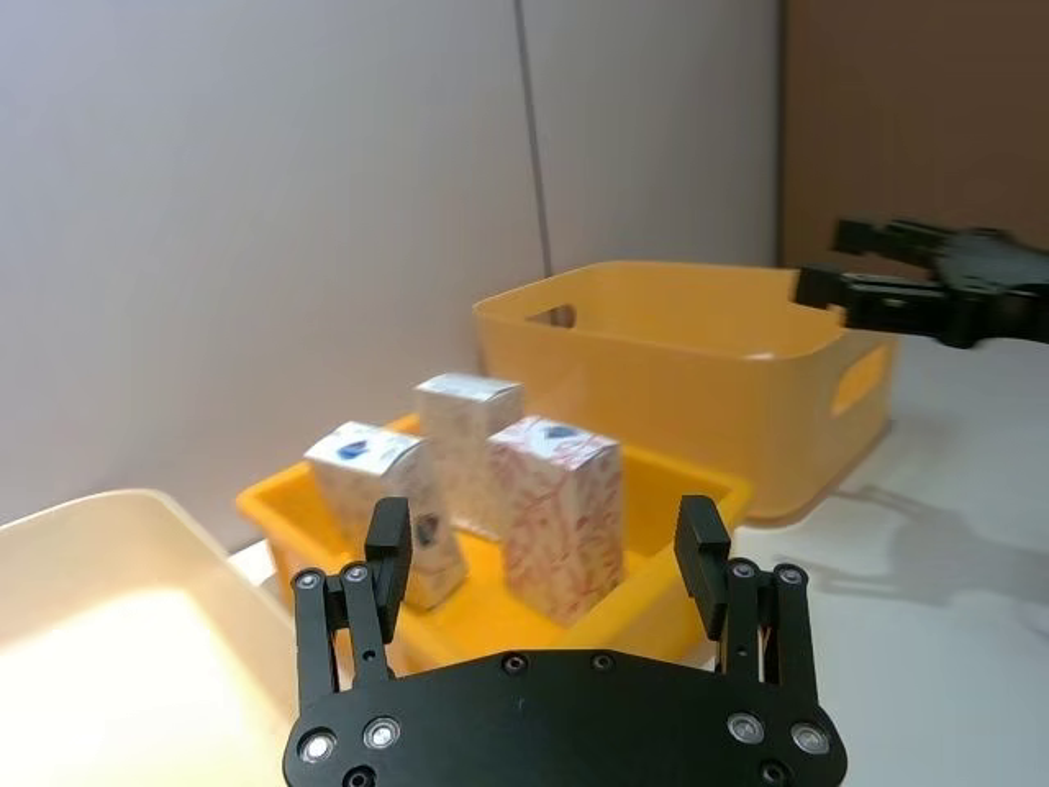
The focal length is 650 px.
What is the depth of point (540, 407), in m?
0.521
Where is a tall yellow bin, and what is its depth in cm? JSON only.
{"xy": [679, 359], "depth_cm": 39.1}
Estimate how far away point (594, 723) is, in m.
0.115
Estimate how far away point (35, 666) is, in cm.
35.9
